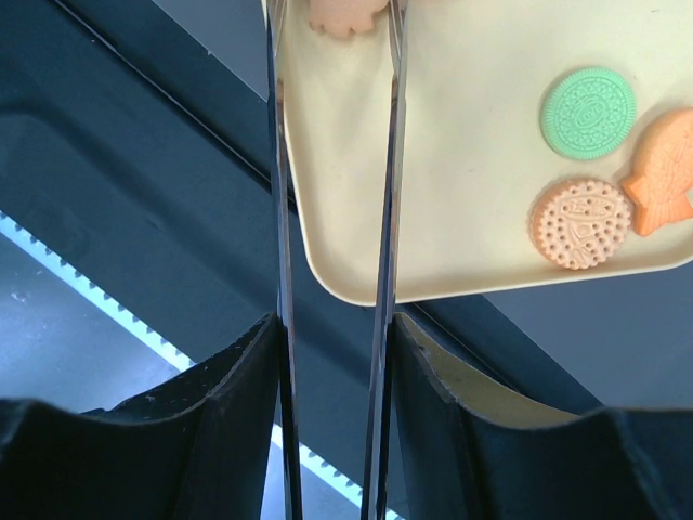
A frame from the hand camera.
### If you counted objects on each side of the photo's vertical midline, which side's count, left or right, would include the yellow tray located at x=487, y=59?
Right.

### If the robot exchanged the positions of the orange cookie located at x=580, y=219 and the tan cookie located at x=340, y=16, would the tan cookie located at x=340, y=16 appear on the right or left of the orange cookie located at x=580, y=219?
Right.

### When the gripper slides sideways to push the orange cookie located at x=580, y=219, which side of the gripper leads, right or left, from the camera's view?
Right.

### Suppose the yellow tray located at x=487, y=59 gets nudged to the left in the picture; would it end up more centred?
Yes.

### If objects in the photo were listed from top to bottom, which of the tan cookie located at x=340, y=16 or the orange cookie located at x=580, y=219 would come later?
The orange cookie.

